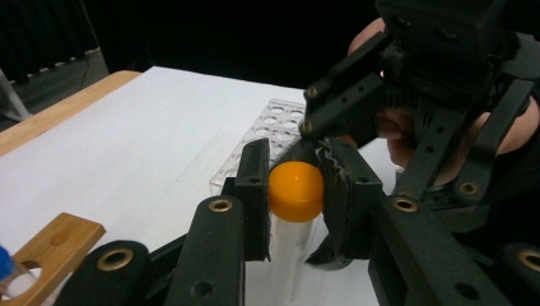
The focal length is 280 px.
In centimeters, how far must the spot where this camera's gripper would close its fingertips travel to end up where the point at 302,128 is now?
4.8

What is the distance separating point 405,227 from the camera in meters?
0.062

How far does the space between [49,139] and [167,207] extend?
240 mm

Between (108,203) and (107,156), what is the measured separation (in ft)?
0.297

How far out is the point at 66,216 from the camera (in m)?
0.191

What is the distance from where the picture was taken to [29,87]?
1859 mm

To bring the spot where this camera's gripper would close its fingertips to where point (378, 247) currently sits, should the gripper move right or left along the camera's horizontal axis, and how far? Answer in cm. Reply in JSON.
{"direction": "right", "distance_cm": 2.0}

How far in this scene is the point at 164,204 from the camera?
12.22 inches

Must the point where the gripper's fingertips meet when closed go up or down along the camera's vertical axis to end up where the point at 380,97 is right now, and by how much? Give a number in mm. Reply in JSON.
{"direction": "up", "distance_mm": 38}

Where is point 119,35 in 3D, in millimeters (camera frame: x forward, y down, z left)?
(1290, -556, 709)

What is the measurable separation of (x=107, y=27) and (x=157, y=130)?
1177 mm

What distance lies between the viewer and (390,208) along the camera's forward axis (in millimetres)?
69

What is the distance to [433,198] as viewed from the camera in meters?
0.115

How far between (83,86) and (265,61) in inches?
59.60

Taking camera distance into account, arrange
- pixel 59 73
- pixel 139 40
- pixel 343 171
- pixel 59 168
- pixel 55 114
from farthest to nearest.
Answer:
pixel 59 73 → pixel 139 40 → pixel 55 114 → pixel 59 168 → pixel 343 171

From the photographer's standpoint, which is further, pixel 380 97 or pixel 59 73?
pixel 59 73

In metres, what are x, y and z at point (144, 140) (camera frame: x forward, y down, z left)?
(0.401, -0.018, 0.182)

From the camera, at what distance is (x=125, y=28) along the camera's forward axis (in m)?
1.264

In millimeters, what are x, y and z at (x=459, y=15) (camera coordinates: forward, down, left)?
(110, -55, -76)

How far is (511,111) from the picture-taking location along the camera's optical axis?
0.363 feet

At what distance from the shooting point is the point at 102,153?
14.81 inches

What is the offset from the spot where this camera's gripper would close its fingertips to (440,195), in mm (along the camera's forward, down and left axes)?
(0, 10, -61)

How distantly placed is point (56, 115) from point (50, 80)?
1927 millimetres

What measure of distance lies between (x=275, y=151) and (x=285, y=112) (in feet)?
0.232

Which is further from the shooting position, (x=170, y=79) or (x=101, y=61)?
(x=101, y=61)

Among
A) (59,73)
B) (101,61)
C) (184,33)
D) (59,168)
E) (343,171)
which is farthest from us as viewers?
(101,61)

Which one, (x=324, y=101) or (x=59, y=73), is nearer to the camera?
(x=324, y=101)
